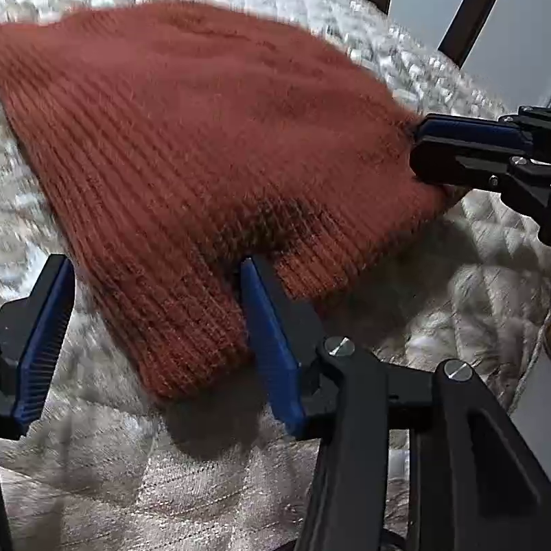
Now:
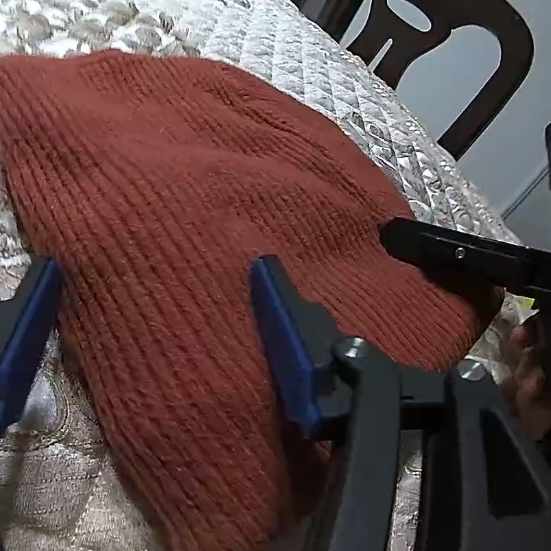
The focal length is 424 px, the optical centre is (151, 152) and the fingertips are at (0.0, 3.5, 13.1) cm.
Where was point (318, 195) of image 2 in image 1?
[282, 88]
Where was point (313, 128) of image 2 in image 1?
[281, 40]
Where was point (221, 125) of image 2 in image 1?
[176, 39]
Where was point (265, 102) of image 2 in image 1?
[228, 24]
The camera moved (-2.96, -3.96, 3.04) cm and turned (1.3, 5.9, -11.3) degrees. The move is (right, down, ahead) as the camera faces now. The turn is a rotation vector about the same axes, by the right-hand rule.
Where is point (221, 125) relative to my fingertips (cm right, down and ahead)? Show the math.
In image 1: (176, 39)
Lens distortion: small
Without the rotation = (176, 39) rotated by (-1.3, -5.9, 11.3) degrees = (153, 52)
Disparity in y = 52 - 125 = -73 px
Pixels from centre = 52 - 152 = -100 px
Depth = (focal length * move down - pixels from centre * move ahead) / disparity = (424 * (-3.96) - (-100) * 3.04) / (-73) = (-1679.04 - (-304)) / (-73) = -1375.04 / (-73) = 18.8 cm
Right of the camera = (x - centre x) * depth / focal length = (221 - 151) * 18.8 / 424 = 3.1 cm
Down from the camera = (y - centre y) * depth / focal length = (125 - 152) * 18.8 / 424 = -1.2 cm
Offset = (right, down, depth) - fingertips = (3.1, -1.2, 18.8) - (0.0, 3.5, 13.1) = (3.1, -4.7, 5.7) cm
Between the fingers? no
